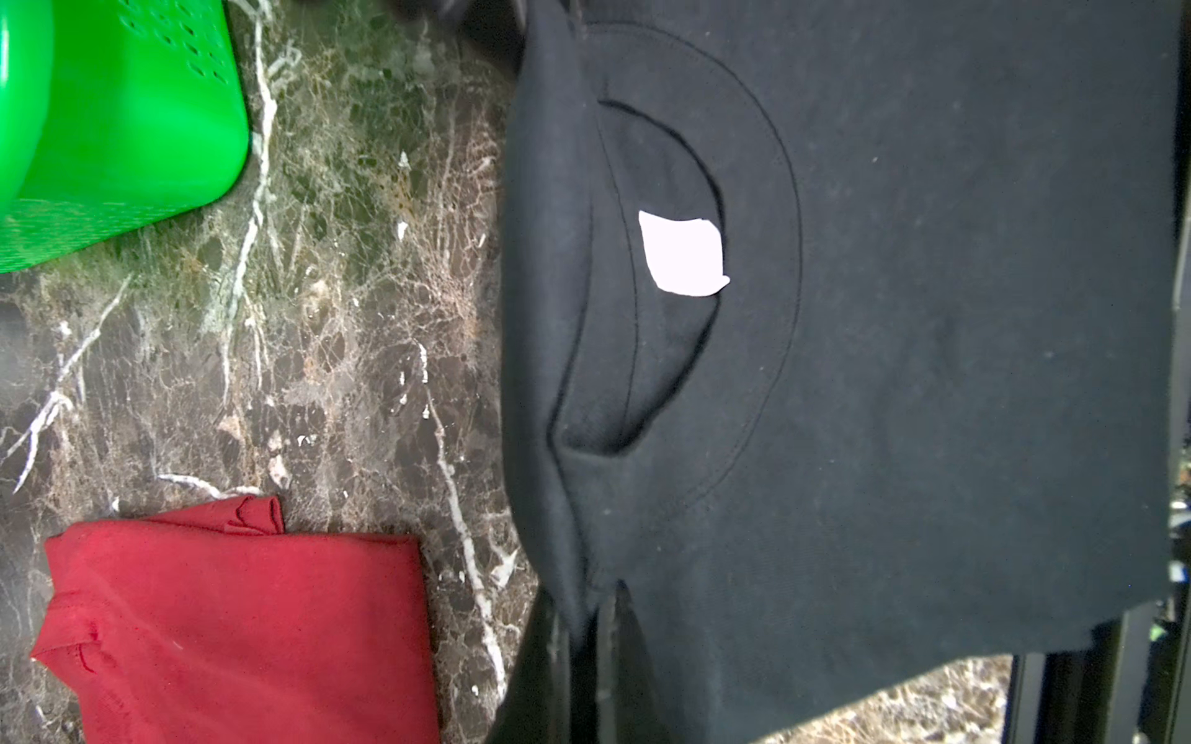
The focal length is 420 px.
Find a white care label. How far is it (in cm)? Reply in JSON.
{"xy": [684, 243], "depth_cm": 15.5}
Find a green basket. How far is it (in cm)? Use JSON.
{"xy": [121, 99], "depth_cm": 15.6}
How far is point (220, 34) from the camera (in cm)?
19.6
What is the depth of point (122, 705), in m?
0.238
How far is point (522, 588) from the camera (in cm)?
19.6
